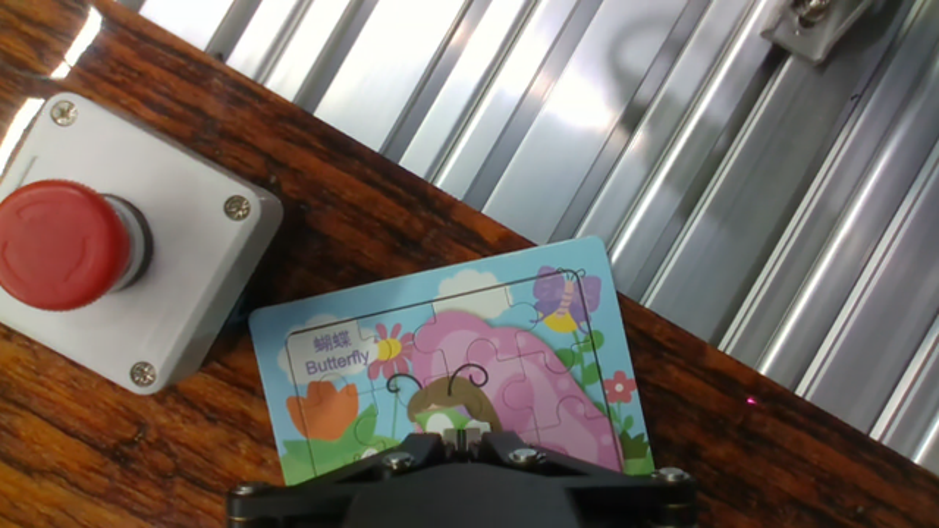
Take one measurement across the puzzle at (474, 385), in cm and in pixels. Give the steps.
True size ≈ 14.7 cm
Opposite edges: (274, 429), (627, 352)
Apparent size = √((627 − 274)² + (429 − 352)²) = 361 px
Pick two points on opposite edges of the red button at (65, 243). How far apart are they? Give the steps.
True size ≈ 3.3 cm
Opposite edges: (65, 182), (65, 310)
Apparent size = 310 − 182 = 128 px
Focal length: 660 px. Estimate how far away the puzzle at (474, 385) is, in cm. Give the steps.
Depth = focal length × true size / apparent size = 660 × 14.7 / 361 = 26.9 cm
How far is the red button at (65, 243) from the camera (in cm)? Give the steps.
Depth = focal length × true size / apparent size = 660 × 3.3 / 128 = 17.0 cm
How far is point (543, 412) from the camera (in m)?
0.272
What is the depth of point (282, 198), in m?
0.270
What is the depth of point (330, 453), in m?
0.269
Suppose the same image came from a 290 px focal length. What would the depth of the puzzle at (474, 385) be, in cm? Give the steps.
Depth = focal length × true size / apparent size = 290 × 14.7 / 361 = 11.8 cm
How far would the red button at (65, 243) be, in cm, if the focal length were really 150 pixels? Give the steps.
Depth = focal length × true size / apparent size = 150 × 3.3 / 128 = 3.9 cm
